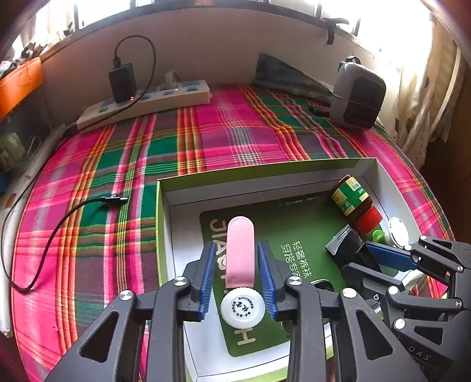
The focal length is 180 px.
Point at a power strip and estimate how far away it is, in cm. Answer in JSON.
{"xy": [190, 93], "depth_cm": 25.6}
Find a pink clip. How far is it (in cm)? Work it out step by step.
Position in the image: (241, 236)
Opposite edges: (226, 252), (254, 252)
Size in pixels = 254 - 226 = 28 px
Real size ~ 1.8 cm
Distance from the camera = focal length * real size / size in pixels = 180 * 1.8 / 28 = 11.6 cm
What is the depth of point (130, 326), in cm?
4.9
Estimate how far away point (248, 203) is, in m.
0.16
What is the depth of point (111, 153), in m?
0.20
